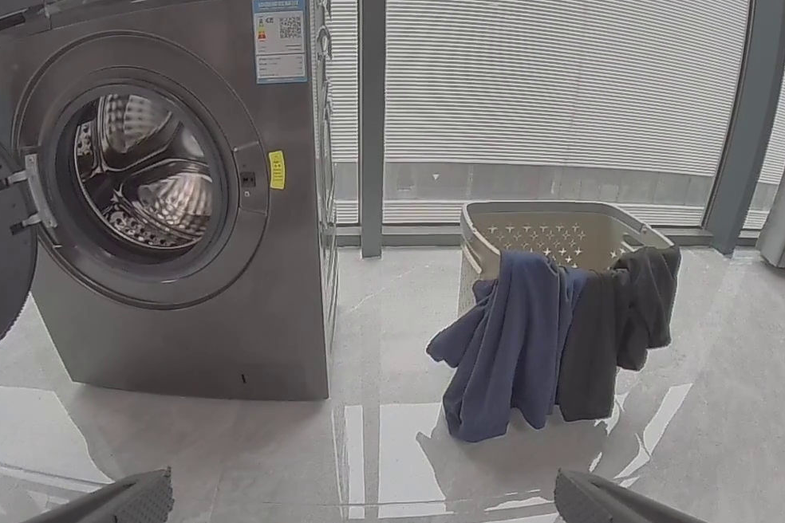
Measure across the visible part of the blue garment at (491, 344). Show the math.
True size ≈ 21.0 cm
Opposite edges: (441, 331), (559, 362)
Apparent size = √((559 − 441)² + (362 − 331)²) = 122 px
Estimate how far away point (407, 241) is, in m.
1.436
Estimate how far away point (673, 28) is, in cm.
111.9
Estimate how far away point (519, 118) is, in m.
1.308
